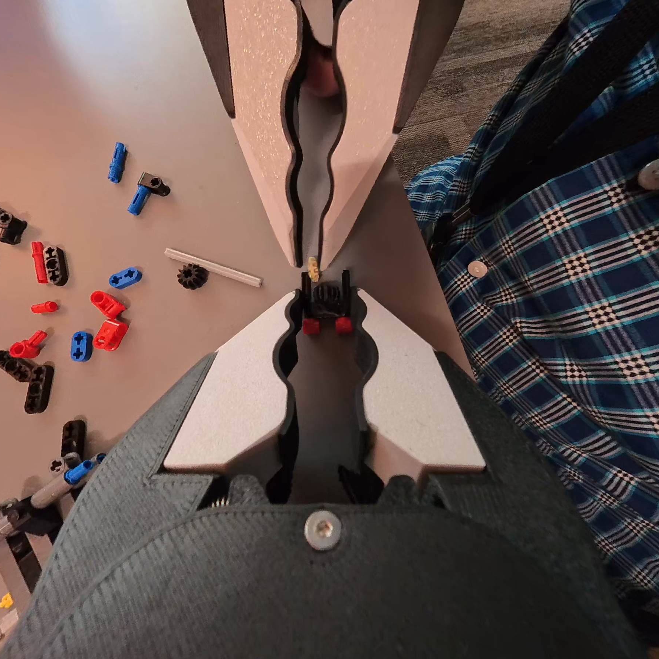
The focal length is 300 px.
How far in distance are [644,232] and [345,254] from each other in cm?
11.7

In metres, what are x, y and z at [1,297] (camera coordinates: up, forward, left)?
(0.017, 0.158, 0.178)

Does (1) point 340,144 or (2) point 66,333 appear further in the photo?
(2) point 66,333

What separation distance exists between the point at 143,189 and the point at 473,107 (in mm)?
1334

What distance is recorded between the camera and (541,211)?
4.76 inches

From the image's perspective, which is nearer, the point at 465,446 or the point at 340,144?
the point at 465,446

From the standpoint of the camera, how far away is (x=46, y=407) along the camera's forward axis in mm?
146

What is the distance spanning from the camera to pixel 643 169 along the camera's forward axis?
0.337 feet

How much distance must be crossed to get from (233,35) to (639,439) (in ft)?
0.670

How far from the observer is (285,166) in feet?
0.384

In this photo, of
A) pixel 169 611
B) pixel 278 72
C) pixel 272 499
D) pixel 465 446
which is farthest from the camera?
pixel 272 499

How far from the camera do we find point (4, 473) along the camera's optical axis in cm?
14.0

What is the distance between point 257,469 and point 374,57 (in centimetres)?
13.2

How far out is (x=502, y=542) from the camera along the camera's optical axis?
0.162 ft

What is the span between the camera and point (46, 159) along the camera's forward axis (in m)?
0.175

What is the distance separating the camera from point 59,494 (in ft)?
0.402

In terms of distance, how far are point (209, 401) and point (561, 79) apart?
162 mm

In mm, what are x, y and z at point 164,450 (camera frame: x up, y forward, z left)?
(-27, 65, 37)

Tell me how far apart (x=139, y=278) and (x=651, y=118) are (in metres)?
0.215

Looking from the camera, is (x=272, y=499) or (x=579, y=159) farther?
(x=272, y=499)

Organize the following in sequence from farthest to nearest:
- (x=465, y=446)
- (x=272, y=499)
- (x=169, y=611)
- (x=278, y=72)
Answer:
1. (x=272, y=499)
2. (x=278, y=72)
3. (x=465, y=446)
4. (x=169, y=611)

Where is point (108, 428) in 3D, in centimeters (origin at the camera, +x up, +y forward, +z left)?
(-4.8, 14.5, 10.9)

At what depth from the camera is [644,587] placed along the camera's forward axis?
181 millimetres
